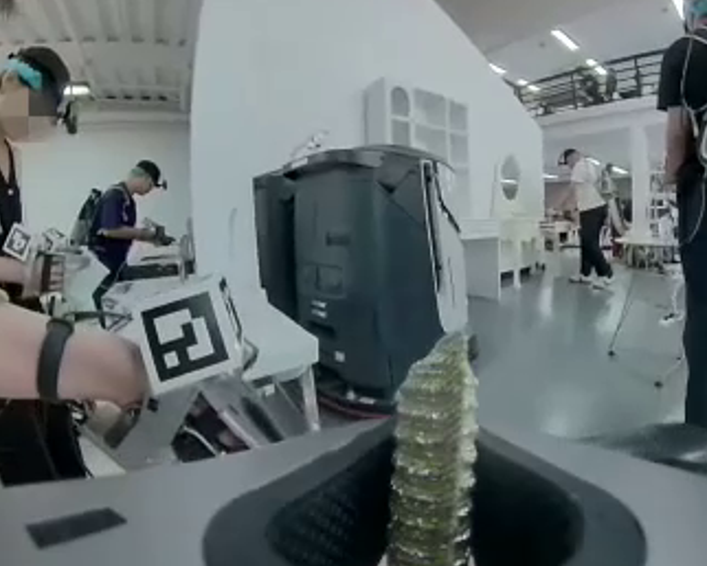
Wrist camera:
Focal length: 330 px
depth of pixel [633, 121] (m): 3.58
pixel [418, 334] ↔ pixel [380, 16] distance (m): 2.61
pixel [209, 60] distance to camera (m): 1.28
